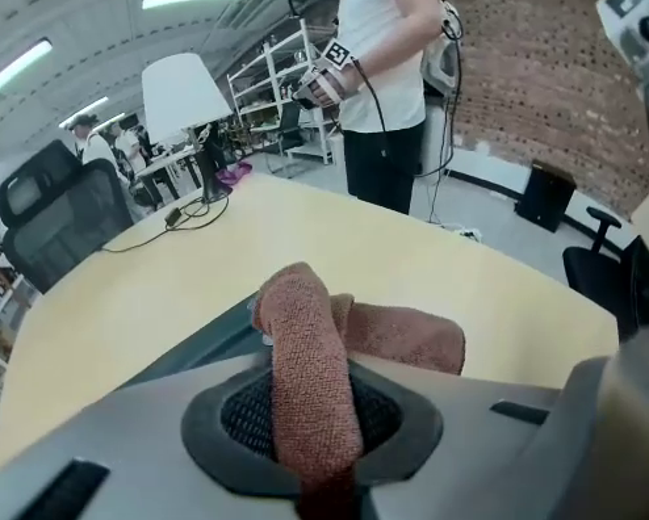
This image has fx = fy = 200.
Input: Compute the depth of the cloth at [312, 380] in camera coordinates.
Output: 7.3 centimetres
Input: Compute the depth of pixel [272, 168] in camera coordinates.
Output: 306.9 centimetres
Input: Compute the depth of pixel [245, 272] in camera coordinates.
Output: 26.6 centimetres
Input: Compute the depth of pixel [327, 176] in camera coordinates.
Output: 259.7 centimetres
